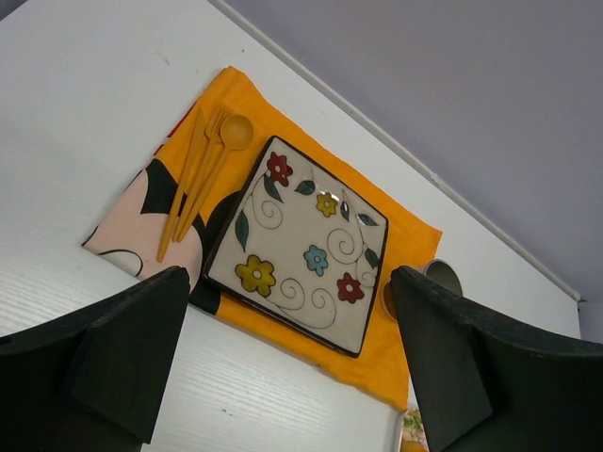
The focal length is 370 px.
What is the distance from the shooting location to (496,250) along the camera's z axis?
2.365ft

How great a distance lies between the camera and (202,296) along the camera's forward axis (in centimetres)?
36.1

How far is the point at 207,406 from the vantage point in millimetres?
343

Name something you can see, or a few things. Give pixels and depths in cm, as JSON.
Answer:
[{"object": "square flowered plate", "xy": [301, 245], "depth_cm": 44.3}, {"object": "orange cloth", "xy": [415, 234], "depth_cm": 57.4}]

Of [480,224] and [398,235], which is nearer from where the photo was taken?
[398,235]

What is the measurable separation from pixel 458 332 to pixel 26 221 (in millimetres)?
350

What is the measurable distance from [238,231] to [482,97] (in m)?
0.420

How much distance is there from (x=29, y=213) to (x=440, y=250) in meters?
0.557

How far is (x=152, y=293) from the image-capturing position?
0.112m

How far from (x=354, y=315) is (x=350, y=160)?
0.238 m

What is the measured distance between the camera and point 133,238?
1.137ft

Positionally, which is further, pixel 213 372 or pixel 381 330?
pixel 381 330

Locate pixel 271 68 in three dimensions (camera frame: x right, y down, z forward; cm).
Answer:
(-4.7, -23.5, 52.9)

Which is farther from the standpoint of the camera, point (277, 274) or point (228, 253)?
point (277, 274)

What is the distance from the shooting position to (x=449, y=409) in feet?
0.312

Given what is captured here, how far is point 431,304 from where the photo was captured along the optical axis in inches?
4.24

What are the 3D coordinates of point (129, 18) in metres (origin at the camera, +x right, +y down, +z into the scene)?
(-0.203, -0.248, 0.424)

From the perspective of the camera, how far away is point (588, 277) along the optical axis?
824 mm
